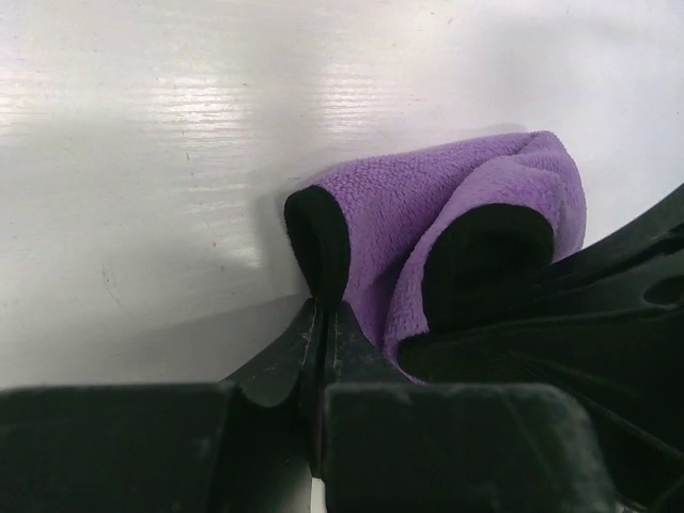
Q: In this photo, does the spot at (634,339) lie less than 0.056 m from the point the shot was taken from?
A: no
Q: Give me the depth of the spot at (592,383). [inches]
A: Somewhere near 4.1 in.
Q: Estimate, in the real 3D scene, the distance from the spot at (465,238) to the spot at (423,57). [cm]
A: I'd say 8.1 cm.
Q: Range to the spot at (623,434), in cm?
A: It's about 10.4 cm away.
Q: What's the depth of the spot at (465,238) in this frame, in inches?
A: Roughly 5.0 in from the viewpoint.
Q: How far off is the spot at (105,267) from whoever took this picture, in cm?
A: 11.3 cm, roughly.
